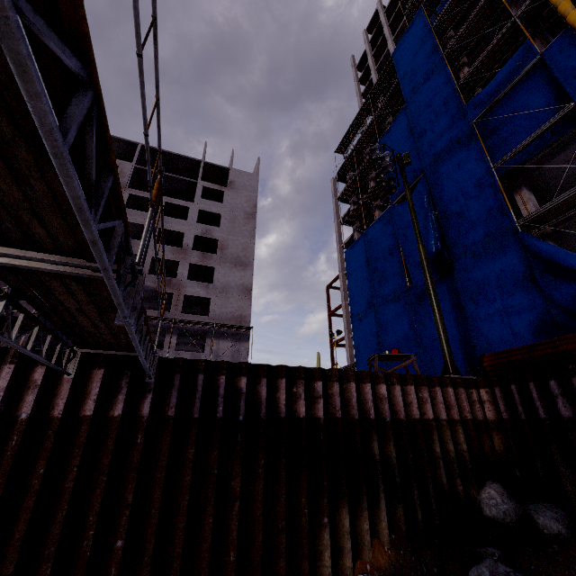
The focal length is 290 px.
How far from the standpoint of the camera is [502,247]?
50.3 feet

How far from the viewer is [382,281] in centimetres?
2472

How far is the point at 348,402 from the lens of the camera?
301 inches

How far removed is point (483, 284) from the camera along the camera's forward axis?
16031mm

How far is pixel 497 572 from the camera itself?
16.3 ft

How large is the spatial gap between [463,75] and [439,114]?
383 cm

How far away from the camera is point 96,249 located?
1.66 metres

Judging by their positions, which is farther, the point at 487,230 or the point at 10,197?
the point at 487,230

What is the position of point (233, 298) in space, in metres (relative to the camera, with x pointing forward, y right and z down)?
(33.44, -6.32, 1.20)

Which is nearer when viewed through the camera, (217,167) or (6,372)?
(6,372)

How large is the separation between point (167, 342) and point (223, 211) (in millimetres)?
18440

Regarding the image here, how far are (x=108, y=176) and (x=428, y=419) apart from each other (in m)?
9.38

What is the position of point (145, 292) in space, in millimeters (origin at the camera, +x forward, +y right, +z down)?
(32344, -16020, 556)

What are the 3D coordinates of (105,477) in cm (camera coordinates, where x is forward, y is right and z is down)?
(530, -335, 349)

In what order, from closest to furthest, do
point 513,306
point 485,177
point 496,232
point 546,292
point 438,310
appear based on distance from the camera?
point 438,310 < point 546,292 < point 513,306 < point 496,232 < point 485,177

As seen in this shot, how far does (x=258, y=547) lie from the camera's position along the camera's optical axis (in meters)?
5.65

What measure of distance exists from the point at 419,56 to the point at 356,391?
29420 mm

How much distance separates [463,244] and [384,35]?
43.8m

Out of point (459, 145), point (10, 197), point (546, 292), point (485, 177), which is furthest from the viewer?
point (459, 145)

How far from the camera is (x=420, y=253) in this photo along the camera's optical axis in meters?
12.4

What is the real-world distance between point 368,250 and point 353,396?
70.7 feet

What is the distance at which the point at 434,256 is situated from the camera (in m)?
19.1
